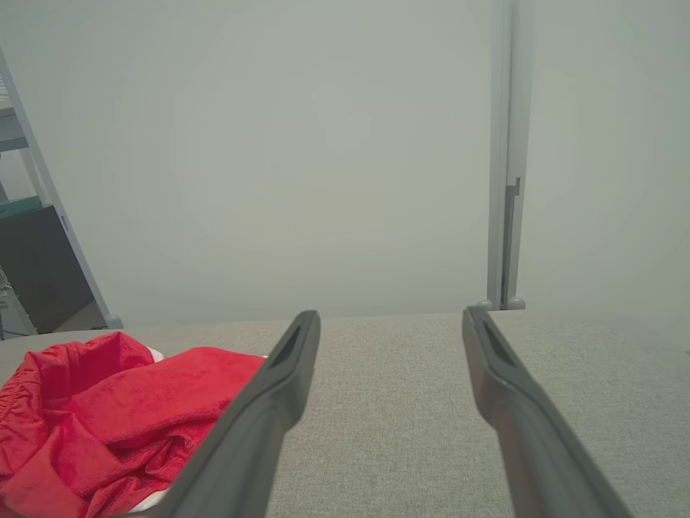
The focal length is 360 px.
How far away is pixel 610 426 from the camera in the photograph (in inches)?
10.70

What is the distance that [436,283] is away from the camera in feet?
2.453

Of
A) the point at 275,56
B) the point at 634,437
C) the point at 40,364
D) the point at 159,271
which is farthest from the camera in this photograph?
the point at 159,271

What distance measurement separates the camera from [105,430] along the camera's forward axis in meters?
0.285

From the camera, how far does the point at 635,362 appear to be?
0.339 meters

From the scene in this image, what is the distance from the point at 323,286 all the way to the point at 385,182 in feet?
0.871

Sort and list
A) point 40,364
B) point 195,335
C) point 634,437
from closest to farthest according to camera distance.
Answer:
point 634,437 < point 40,364 < point 195,335

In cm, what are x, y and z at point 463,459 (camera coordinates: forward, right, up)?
(26.7, 9.2, -15.6)

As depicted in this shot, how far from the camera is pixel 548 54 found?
0.577 m

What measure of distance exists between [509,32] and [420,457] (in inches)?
26.10

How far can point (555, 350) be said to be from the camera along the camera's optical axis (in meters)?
0.377

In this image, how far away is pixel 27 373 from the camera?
31.0 centimetres

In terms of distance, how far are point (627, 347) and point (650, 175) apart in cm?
45.1

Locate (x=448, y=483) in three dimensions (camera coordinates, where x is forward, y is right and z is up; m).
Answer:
(0.252, 0.075, -0.164)

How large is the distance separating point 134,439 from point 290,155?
21.30 inches

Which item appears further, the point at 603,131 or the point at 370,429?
the point at 603,131

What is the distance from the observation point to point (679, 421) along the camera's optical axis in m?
0.263

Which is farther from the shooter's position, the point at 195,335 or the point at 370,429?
the point at 195,335

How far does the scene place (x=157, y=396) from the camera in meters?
0.305

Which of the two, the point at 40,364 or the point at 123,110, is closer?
the point at 40,364

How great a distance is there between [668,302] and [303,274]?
2.664 feet

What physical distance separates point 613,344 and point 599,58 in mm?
506

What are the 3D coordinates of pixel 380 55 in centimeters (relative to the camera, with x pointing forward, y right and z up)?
(61.7, 6.2, 35.7)
